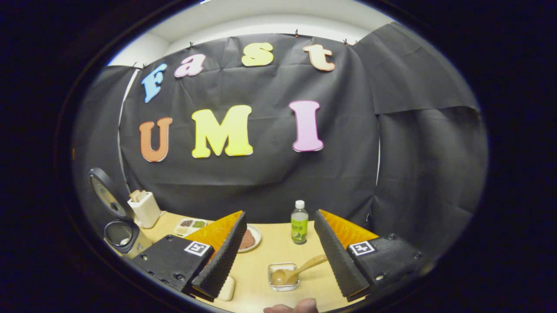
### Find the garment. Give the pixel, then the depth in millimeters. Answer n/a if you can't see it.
n/a

### What's the 3D distance the spot at pixel (369, 200) to the spot at pixel (204, 119)? A rough figure will do.
1204 mm

### Are the camera and the green-labelled bottle less than 350 mm apart? Yes or no? Answer n/a if you can't see it.
no

### Is it more than 400 mm from the camera to the spot at pixel (365, 158)? Yes or no?
yes

